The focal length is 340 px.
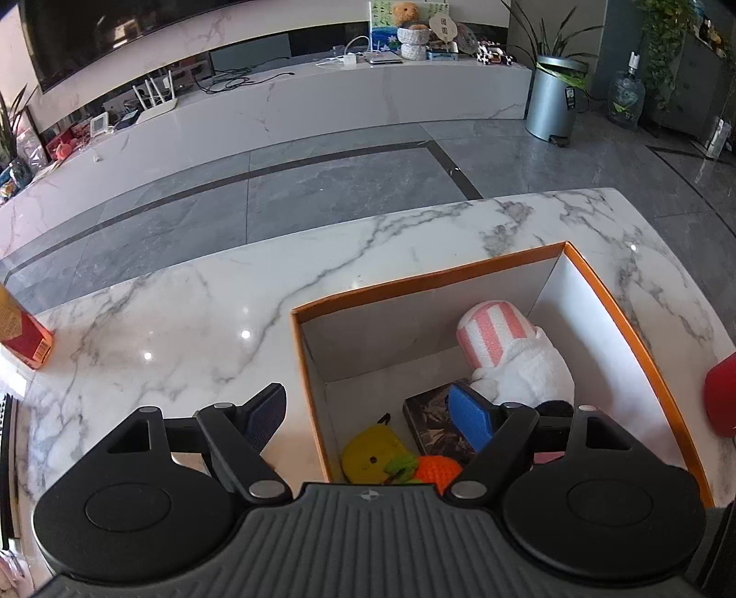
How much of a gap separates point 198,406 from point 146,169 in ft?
4.902

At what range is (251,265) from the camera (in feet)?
1.265

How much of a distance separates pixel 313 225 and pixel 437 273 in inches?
34.55

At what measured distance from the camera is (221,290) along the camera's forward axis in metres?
0.364

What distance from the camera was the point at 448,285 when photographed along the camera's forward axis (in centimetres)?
22.7

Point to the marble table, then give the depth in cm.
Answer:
(193,322), 34.0 cm

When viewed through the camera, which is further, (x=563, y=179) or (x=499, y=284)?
(x=563, y=179)

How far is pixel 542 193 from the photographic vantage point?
0.452 meters

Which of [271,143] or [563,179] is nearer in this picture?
[563,179]

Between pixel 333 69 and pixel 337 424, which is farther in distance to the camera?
pixel 333 69

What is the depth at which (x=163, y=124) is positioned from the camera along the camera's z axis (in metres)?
1.126

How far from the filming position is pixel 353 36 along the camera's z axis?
1273mm

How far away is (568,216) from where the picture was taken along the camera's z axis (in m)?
0.421

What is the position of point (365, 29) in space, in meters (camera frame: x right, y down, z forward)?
(-0.022, -1.319, 1.250)

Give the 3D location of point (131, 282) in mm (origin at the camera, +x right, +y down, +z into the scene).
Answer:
(-323, -30, 382)

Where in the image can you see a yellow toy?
(373, 453)

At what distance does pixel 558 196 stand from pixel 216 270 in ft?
1.623

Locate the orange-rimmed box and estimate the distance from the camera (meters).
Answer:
[596,318], 0.216 meters

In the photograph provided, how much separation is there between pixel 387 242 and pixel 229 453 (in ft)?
1.145

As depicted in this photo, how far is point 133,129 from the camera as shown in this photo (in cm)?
108.3
